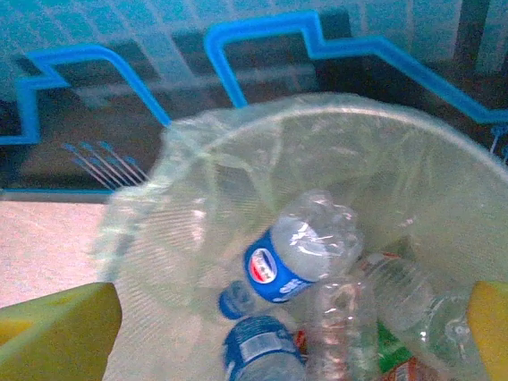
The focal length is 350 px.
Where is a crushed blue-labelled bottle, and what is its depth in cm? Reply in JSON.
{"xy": [299, 260], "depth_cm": 25.7}
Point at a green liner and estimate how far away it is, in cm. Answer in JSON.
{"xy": [179, 220], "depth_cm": 25.6}
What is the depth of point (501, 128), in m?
0.382
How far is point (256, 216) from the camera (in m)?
0.319
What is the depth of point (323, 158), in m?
0.284
